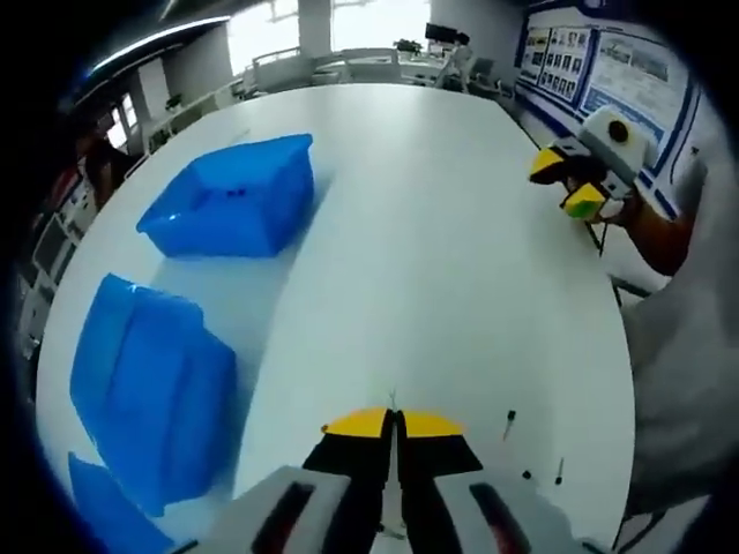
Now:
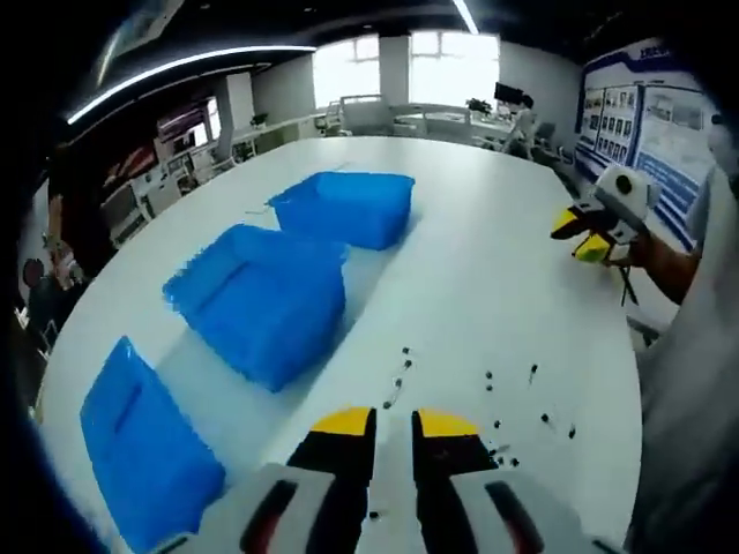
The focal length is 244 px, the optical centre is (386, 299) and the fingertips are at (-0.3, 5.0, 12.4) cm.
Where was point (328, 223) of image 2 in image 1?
[207, 231]
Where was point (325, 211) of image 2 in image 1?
[203, 217]
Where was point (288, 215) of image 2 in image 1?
[164, 236]
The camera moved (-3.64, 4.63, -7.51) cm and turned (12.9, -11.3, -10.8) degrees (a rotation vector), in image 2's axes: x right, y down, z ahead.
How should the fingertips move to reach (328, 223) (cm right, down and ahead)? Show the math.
Same point in image 1: (207, 231)
Lens distortion: too large to triangulate
Depth ≈ 26.7 cm
Right of the camera ≈ -6.8 cm
Down from the camera ≈ -8.9 cm
From the fingertips = (right, down, depth) - fingertips = (-6.8, -8.9, 26.7) - (-0.3, 5.0, 12.4) = (-6.5, -13.9, 14.3) cm
Between the fingers? no
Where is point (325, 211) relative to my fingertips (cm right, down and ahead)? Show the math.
Same point in image 1: (203, 217)
Lens distortion: too large to triangulate
Depth ≈ 25.7 cm
Right of the camera ≈ -7.0 cm
Down from the camera ≈ -10.0 cm
From the fingertips = (right, down, depth) - fingertips = (-7.0, -10.0, 25.7) - (-0.3, 5.0, 12.4) = (-6.7, -15.0, 13.3) cm
Between the fingers? no
